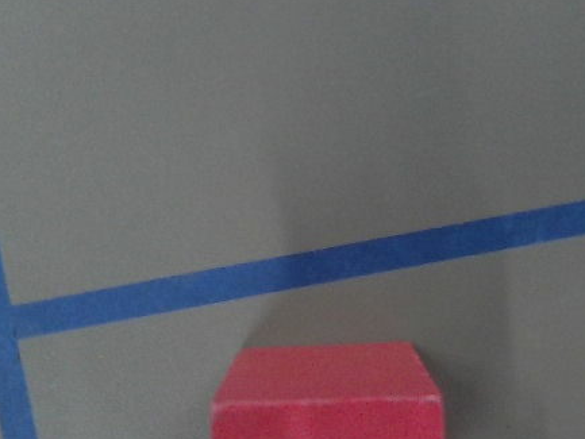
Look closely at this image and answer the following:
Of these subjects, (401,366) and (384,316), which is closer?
(401,366)

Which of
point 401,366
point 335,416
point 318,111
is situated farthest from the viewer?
point 318,111

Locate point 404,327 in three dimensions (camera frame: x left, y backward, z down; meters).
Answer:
(-0.033, -0.185, 0.032)

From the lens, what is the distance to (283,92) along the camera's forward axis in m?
0.18

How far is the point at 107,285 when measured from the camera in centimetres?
18.8

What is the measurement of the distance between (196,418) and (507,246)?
0.10m

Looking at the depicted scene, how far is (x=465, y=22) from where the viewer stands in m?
0.18

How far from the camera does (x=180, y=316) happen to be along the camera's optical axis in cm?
18.8

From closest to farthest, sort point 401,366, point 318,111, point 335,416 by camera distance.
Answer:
1. point 335,416
2. point 401,366
3. point 318,111

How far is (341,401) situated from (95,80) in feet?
0.38

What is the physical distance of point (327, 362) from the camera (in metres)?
0.17

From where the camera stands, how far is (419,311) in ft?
0.60

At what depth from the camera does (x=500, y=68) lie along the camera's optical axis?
0.18m

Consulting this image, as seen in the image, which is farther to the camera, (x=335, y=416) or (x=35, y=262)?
(x=35, y=262)

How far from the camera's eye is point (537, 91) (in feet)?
0.59

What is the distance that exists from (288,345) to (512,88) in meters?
0.10

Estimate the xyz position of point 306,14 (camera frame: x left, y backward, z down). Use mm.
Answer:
(-4, -181, -60)

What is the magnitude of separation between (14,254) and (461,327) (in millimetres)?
134

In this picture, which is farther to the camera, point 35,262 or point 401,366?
point 35,262

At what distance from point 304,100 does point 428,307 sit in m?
0.07

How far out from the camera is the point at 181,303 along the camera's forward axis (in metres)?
0.19

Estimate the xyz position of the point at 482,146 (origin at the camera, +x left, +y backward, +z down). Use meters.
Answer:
(-0.056, -0.181, -0.021)
